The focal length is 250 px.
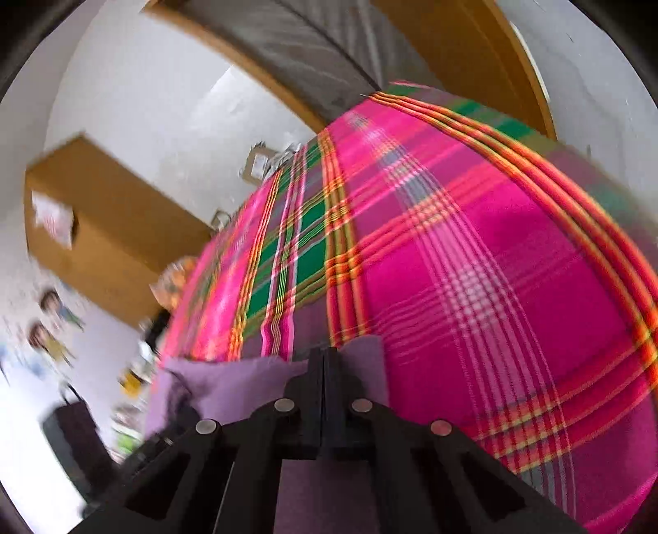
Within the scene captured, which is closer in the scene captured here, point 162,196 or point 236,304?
point 236,304

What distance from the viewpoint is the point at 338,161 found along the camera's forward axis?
1.069 ft

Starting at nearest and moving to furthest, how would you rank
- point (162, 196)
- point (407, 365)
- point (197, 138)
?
point (407, 365) → point (197, 138) → point (162, 196)

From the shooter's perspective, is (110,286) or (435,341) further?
(110,286)

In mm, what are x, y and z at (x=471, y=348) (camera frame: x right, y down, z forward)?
(62, 26, 92)

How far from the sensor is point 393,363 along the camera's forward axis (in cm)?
11.6

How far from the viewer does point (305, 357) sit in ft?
0.538

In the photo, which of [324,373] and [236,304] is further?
[236,304]

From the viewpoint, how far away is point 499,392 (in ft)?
0.242

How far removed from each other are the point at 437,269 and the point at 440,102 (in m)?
0.249

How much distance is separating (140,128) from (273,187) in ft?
4.457

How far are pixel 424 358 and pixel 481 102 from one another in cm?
132.7

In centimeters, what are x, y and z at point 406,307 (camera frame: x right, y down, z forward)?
(4.2, 1.0, 12.9)

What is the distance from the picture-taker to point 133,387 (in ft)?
3.734

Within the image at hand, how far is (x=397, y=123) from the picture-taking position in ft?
0.876

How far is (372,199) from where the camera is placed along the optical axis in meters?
0.208

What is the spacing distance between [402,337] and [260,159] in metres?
1.306

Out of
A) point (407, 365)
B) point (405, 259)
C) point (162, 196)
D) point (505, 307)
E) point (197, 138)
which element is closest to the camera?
point (505, 307)

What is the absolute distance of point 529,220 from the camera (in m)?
0.094

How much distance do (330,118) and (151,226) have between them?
127.1 centimetres

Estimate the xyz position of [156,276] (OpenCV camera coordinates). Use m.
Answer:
(-0.916, -0.064, 1.141)

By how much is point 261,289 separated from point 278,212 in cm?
16.1

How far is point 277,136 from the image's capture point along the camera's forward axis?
3.887 feet
